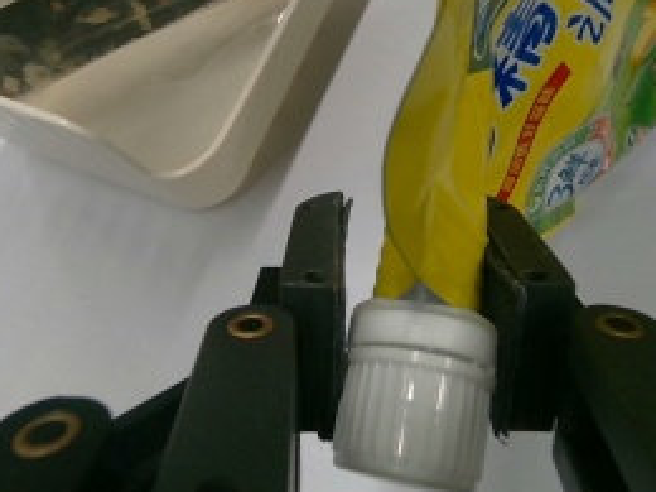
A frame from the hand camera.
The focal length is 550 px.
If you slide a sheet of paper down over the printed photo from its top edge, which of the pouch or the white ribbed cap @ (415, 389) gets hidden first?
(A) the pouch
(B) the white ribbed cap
(A) the pouch
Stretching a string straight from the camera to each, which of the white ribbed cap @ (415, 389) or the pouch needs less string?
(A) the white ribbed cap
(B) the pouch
(A) the white ribbed cap
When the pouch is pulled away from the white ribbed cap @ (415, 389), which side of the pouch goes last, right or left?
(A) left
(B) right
(A) left
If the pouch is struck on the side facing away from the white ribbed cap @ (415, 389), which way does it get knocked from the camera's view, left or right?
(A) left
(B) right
(A) left
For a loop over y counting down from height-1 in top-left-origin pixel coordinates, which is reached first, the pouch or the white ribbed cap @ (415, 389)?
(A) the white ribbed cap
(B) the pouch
(A) the white ribbed cap
